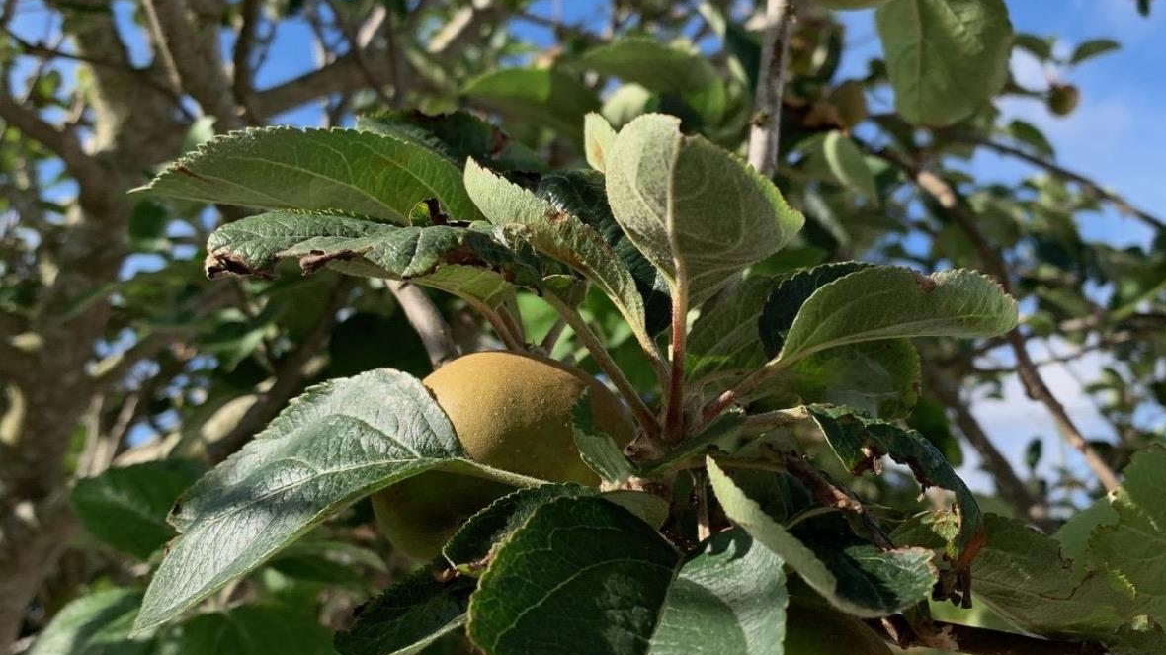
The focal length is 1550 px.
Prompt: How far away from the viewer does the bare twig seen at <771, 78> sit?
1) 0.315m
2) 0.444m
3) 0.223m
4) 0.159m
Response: 2

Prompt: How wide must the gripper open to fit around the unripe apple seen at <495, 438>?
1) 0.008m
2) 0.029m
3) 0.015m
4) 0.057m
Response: 4

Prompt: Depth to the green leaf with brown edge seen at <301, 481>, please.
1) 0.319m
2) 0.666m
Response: 1

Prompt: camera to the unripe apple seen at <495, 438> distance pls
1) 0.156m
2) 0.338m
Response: 2

